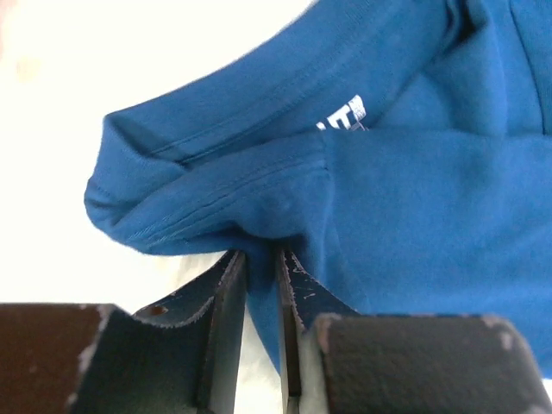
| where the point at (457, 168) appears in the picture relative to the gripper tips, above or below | above |
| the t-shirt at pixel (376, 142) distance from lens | 15.6 centimeters |
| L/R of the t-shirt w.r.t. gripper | right |
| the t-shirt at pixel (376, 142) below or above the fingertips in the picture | above |
